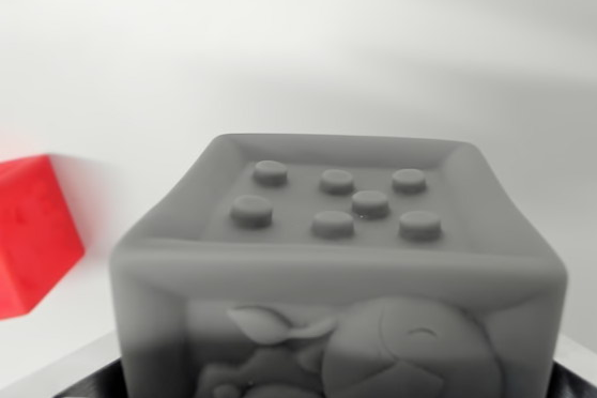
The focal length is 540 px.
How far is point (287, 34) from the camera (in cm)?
23.6
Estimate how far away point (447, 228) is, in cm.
8.0
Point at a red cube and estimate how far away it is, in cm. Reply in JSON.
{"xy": [41, 247], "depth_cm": 23.5}
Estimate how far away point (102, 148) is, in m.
0.250
